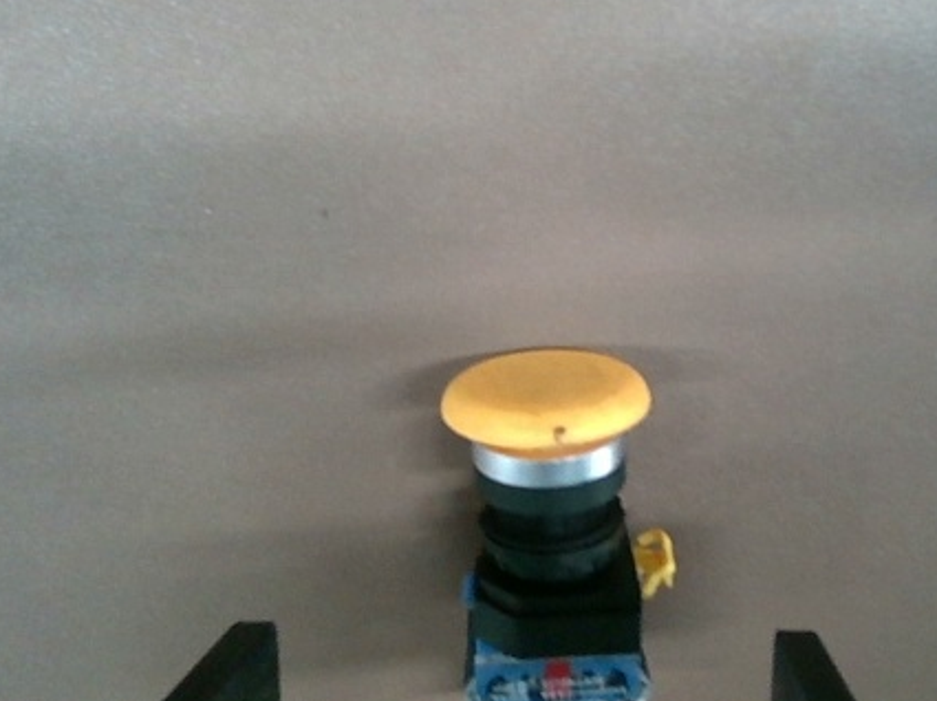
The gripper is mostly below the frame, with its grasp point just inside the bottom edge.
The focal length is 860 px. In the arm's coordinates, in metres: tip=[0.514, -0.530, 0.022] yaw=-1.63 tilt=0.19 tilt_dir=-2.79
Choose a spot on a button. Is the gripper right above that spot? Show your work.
Button: pixel (550, 556)
Where the gripper would land: (526, 678)
Offset right in the picture ~ 0.004 m
Offset up in the picture ~ 0.026 m
Picture right, in the arm's axes = (cos(yaw), sin(yaw)) = (cos(-1.63), sin(-1.63)) = (-0.059, -0.998)
Picture up, in the arm's axes = (-sin(yaw), cos(yaw)) = (0.998, -0.059)
Move = offset right * picture right + offset up * picture up = 0.004 * (-0.059, -0.998) + 0.026 * (0.998, -0.059) = (0.026, -0.006) m
New position = tip + move = (0.514, -0.530) + (0.026, -0.006) = (0.540, -0.536) m
Length of the move = sqrt(0.026**2 + (-0.006)**2) = 0.027 m
Lined up (within 0.02 m)? 0.027 >= 0.02, so no
